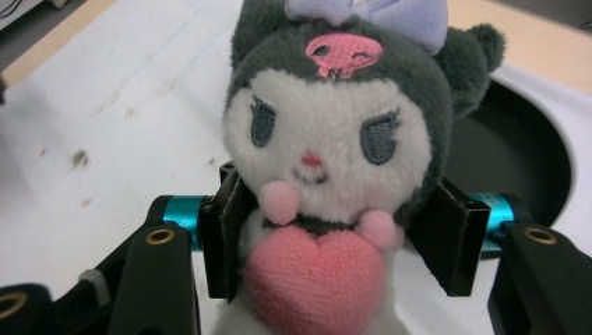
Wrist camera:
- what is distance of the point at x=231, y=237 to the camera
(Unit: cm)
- 7.4 cm.
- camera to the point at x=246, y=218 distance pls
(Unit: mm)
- It's about 81 mm away.
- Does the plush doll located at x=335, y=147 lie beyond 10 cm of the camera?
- No
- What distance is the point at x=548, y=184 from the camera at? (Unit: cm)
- It's about 22.9 cm away.
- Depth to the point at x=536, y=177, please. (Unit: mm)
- Close to 236 mm.
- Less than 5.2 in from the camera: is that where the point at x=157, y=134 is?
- No
